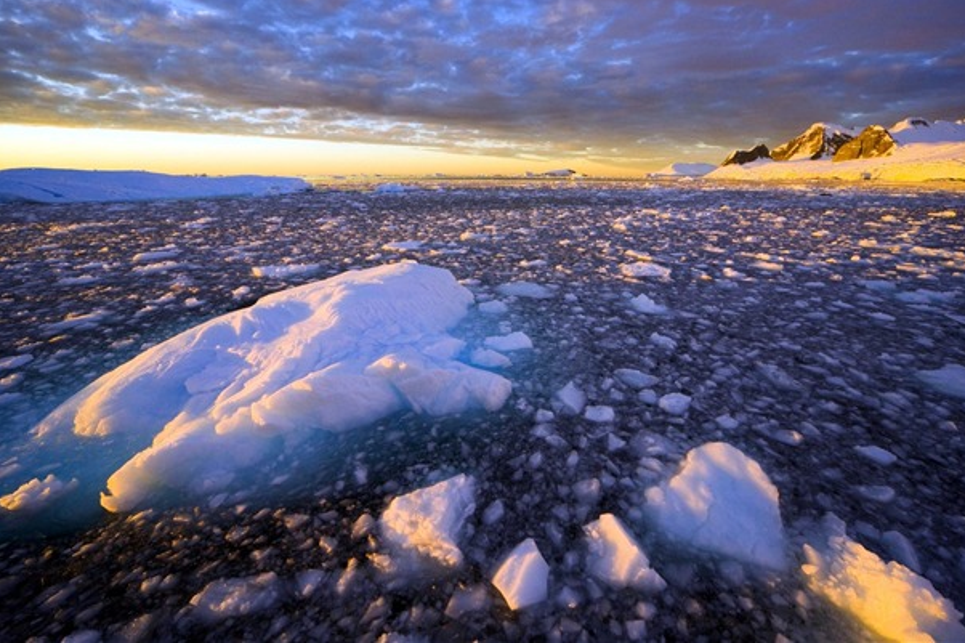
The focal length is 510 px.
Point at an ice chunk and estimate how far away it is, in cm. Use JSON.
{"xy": [279, 380], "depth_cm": 397.5}
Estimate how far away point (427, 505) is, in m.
3.711
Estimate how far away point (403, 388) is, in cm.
399.5
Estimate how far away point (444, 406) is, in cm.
398.8
